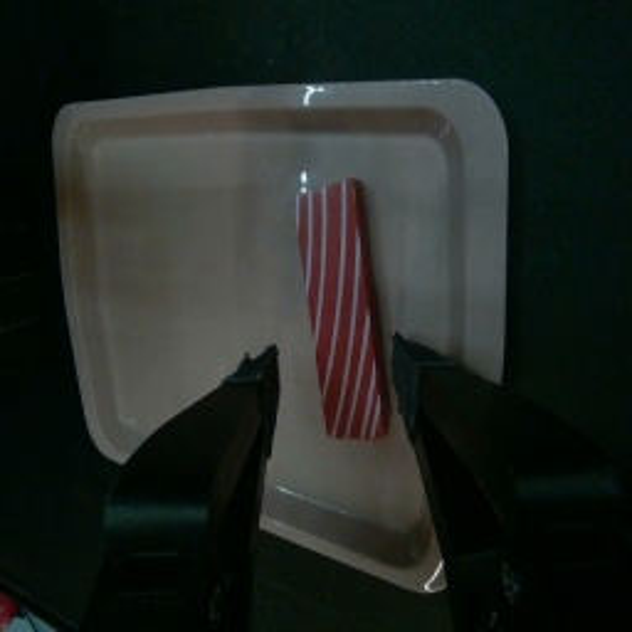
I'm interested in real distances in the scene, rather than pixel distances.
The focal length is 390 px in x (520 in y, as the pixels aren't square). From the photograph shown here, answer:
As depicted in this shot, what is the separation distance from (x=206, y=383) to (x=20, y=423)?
0.595 feet

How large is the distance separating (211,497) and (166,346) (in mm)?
129

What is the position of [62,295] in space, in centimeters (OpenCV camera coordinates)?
(-14.7, -0.8, 22.1)

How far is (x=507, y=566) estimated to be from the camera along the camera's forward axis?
76 millimetres

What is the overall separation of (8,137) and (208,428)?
223 millimetres

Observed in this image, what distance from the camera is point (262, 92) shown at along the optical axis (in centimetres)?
14.4

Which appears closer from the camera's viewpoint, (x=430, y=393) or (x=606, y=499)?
(x=606, y=499)

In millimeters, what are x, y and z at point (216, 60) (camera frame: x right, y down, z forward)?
(-40, -75, 153)

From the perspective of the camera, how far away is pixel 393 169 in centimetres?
12.9

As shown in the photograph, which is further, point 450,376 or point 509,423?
point 450,376

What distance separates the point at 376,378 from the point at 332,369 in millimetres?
17

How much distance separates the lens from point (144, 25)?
165mm

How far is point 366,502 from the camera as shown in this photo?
15.5 cm

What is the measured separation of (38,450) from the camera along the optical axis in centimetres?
26.5

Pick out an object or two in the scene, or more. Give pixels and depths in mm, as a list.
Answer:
- salmon-pink square plate (149, 248): 184 mm
- salmon (344, 302): 138 mm

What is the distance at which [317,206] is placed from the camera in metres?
0.138

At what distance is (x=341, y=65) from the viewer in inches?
5.18
